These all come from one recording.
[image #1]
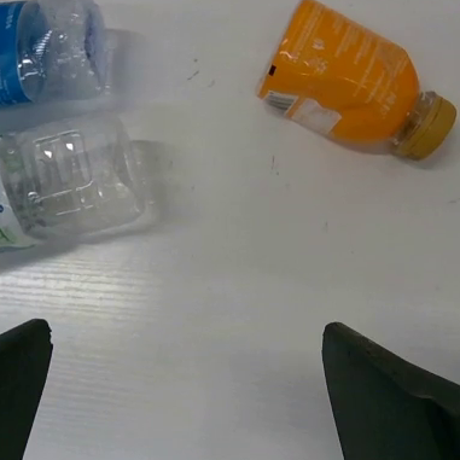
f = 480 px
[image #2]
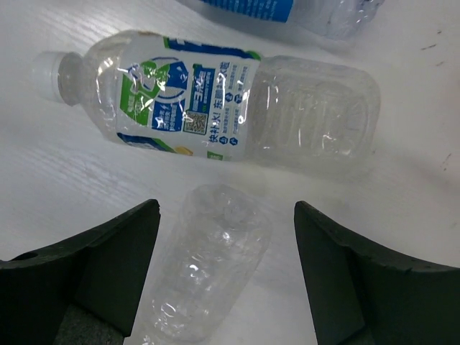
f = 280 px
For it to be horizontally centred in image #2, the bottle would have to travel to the right.
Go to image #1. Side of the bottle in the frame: right.
